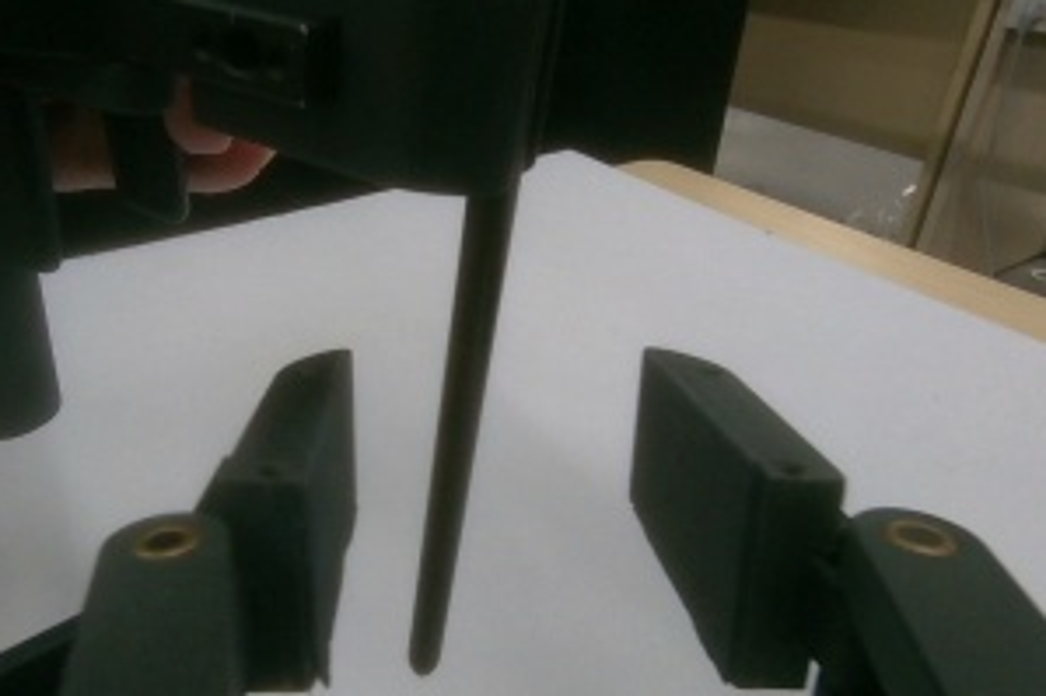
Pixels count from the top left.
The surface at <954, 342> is 0.0 centimeters above the tabletop.
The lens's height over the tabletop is 19.5 centimeters.
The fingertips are 12.8 centimeters off the tabletop.
